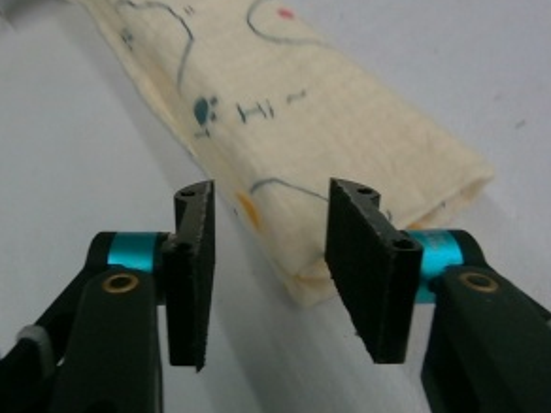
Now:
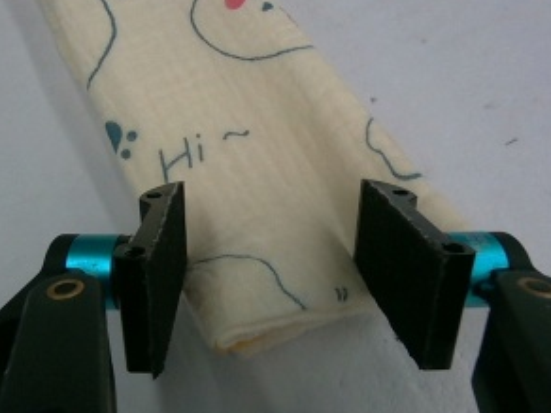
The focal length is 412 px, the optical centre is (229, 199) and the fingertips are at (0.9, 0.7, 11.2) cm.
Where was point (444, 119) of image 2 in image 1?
[459, 112]
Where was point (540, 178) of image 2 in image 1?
[549, 153]
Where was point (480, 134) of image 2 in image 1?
[491, 122]
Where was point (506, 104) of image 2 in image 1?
[513, 94]
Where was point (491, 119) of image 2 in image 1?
[500, 108]
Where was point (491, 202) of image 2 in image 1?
[506, 177]
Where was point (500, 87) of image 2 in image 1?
[507, 80]
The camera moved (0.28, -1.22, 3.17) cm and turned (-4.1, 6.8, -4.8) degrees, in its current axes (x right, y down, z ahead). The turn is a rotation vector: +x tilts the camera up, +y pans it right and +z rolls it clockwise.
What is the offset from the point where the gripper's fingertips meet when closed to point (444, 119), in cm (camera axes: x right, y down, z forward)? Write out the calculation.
In image 1: (459, 112)
Lens distortion: small
With the camera's turn undone = (459, 112) rotated by (4.1, -6.8, 4.8) degrees = (409, 104)
Parallax in x = 409 - 444 = -35 px
Pixels from centre = 409 - 229 = 180 px
Depth = (focal length * move right - pixels from centre * move ahead) / parallax = (412 * 0.28 - 180 * 3.17) / (-35) = (115.36 - 570.6) / (-35) = -455.24 / (-35) = 13.0 cm
Right of the camera = (x - centre x) * depth / focal length = (444 - 229) * 13.0 / 412 = 6.8 cm
Down from the camera = (y - centre y) * depth / focal length = (119 - 199) * 13.0 / 412 = -2.5 cm
Offset = (right, down, depth) - fingertips = (6.8, -2.5, 13.0) - (0.9, 0.7, 11.2) = (5.9, -3.2, 1.8) cm
Between the fingers? no
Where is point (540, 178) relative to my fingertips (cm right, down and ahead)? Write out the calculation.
In image 1: (549, 153)
Lens distortion: small
With the camera's turn undone = (549, 153) rotated by (4.1, -6.8, 4.8) degrees = (483, 151)
Parallax in x = 483 - 540 = -57 px
Pixels from centre = 483 - 229 = 254 px
Depth = (focal length * move right - pixels from centre * move ahead) / parallax = (412 * 0.28 - 254 * 3.17) / (-57) = (115.36 - 805.18) / (-57) = -689.82 / (-57) = 12.1 cm
Right of the camera = (x - centre x) * depth / focal length = (540 - 229) * 12.1 / 412 = 9.1 cm
Down from the camera = (y - centre y) * depth / focal length = (178 - 199) * 12.1 / 412 = -0.6 cm
Offset = (right, down, depth) - fingertips = (9.1, -0.6, 12.1) - (0.9, 0.7, 11.2) = (8.2, -1.3, 0.9) cm
Between the fingers? no
